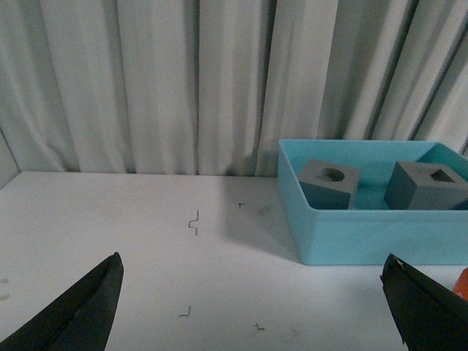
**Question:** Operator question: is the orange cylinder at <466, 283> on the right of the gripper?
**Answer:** yes

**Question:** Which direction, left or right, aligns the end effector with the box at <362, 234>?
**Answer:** right

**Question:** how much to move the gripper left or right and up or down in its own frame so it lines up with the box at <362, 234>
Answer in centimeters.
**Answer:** 18.3 centimeters right and 19.0 centimeters down

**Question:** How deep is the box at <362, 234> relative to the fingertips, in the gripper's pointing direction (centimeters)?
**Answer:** 25.6 centimeters

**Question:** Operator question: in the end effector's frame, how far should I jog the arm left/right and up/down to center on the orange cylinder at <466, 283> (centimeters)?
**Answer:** 25.3 centimeters right and 18.0 centimeters down

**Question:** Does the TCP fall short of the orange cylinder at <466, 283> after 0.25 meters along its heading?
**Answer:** no

